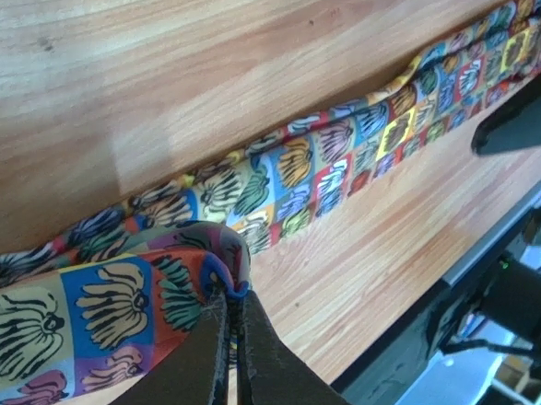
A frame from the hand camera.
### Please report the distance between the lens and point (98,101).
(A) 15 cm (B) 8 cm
A

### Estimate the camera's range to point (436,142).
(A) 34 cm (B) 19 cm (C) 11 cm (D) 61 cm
A

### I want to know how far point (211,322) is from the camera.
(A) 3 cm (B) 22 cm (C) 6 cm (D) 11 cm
D

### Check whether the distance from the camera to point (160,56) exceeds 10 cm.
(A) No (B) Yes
B

